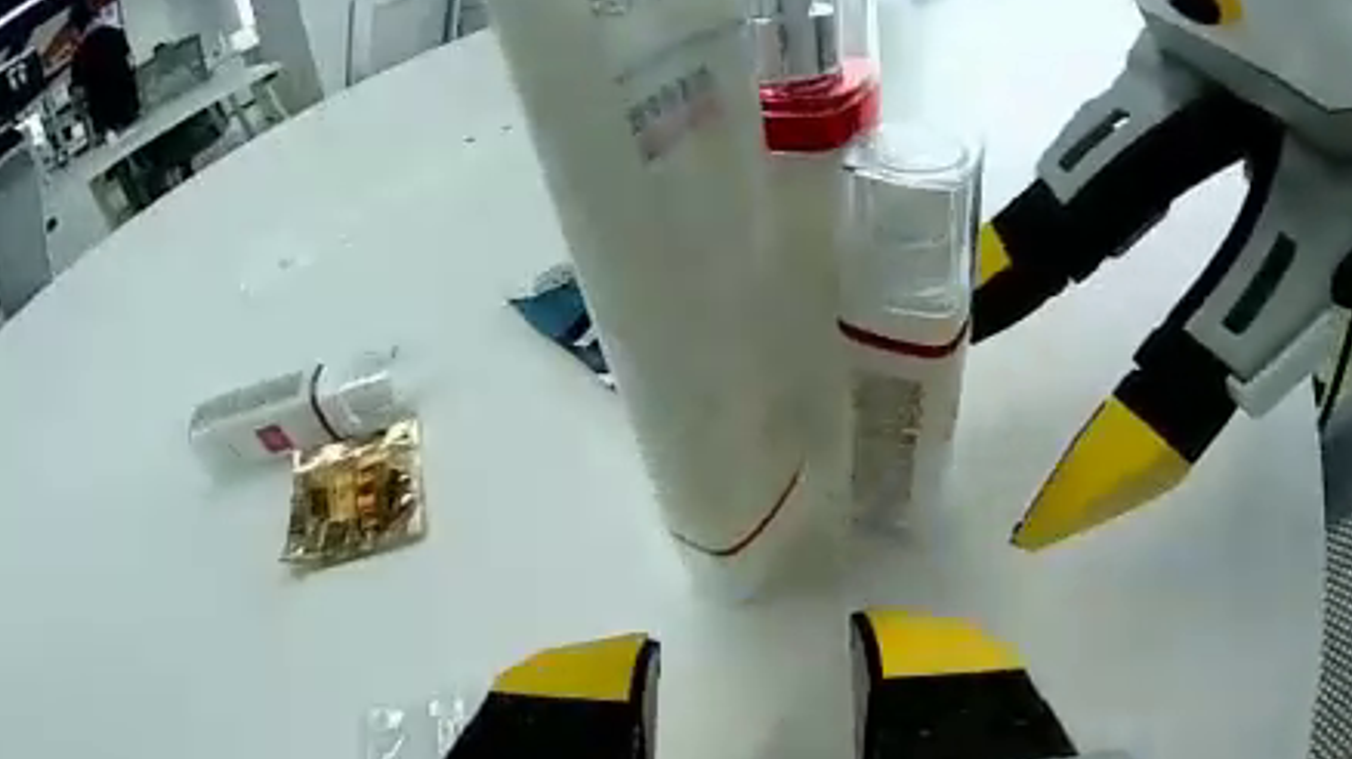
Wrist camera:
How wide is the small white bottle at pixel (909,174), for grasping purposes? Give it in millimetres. 29
